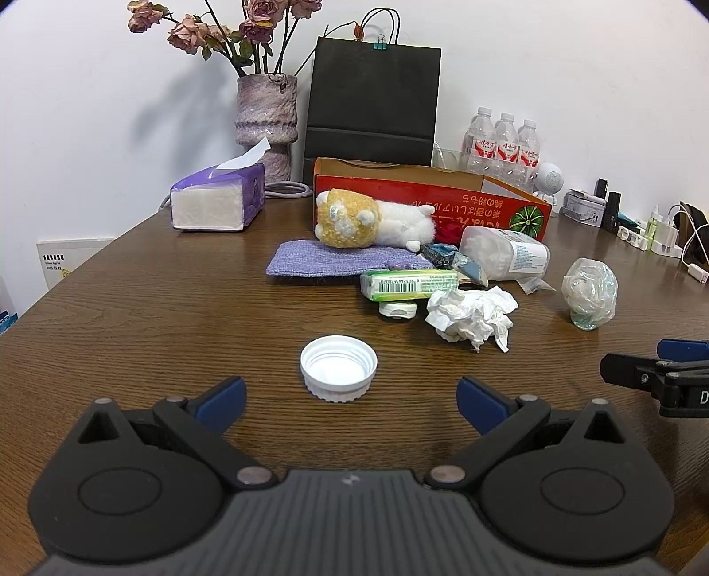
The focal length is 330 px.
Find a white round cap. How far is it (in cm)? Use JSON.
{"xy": [338, 367], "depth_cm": 17.0}
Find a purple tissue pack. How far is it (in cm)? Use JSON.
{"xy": [225, 200], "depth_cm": 36.2}
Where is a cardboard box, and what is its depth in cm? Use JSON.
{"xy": [466, 199], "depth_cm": 37.7}
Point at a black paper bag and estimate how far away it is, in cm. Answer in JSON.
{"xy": [372, 100], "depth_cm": 55.9}
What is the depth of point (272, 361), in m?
0.191
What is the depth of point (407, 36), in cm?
56.7
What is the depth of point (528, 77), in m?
0.601
